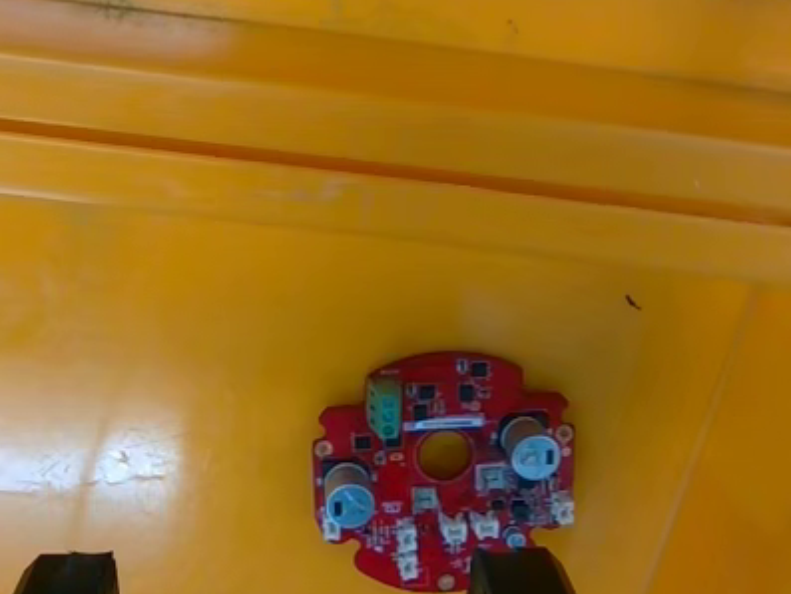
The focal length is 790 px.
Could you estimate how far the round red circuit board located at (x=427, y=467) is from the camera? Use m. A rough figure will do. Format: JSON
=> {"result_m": 0.28}
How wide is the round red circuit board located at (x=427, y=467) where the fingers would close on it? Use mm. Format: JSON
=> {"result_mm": 91}
